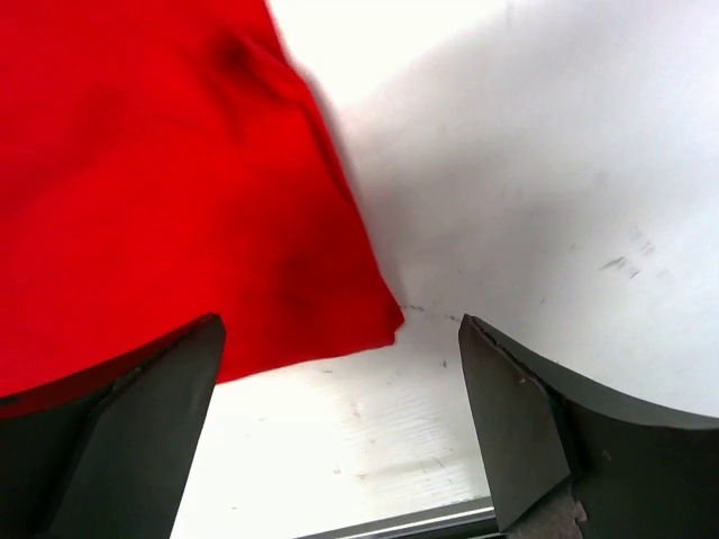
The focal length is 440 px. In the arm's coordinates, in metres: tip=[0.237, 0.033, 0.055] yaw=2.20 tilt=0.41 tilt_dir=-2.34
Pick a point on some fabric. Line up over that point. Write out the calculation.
Fabric: at (173, 185)
Where the gripper would land: (351, 277)
Offset right in the picture ≈ -0.067 m
Offset up in the picture ≈ 0.037 m
Picture right, in the arm's axes = (cos(yaw), sin(yaw)) = (cos(2.20), sin(2.20)) = (-0.589, 0.808)
Picture up, in the arm's axes = (-sin(yaw), cos(yaw)) = (-0.808, -0.589)
Move = offset right · picture right + offset up · picture up = -0.067 · (-0.589, 0.808) + 0.037 · (-0.808, -0.589) = (0.010, -0.076) m
Target = tip + move = (0.237, 0.033) + (0.010, -0.076) = (0.247, -0.043) m
Distance to move = √(0.010² + (-0.076)²) = 0.077 m
Lined up before moving (within 0.02 m)? 0.077 ≥ 0.02, so no
